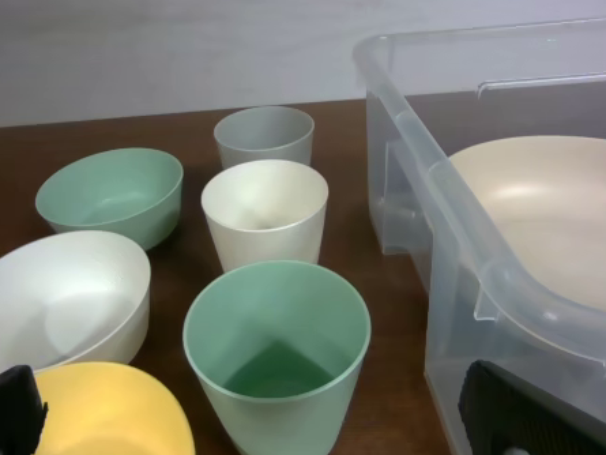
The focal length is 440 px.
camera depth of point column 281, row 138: 14.4 inches
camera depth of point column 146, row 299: 9.9 inches
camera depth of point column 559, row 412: 2.9 inches
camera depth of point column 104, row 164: 15.6 inches
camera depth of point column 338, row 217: 15.1 inches
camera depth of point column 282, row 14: 20.7 inches
